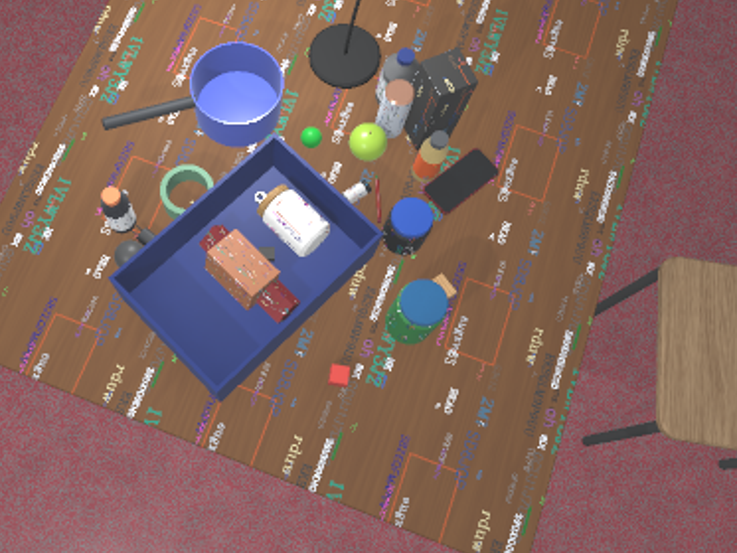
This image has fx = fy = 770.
- How far is the can at (396, 107) away from the jar at (415, 311)? Answer in cm.
- 37 cm
- Quick one: depth of the surface at (188, 269)? Answer in cm.
- 135 cm
- Estimate depth: the bottle at (117, 210). Answer in cm.
- 126 cm
- please estimate depth for the jar at (415, 311)
Answer in cm.
- 124 cm
- Say the depth of the can at (396, 107). Answer in cm.
- 136 cm
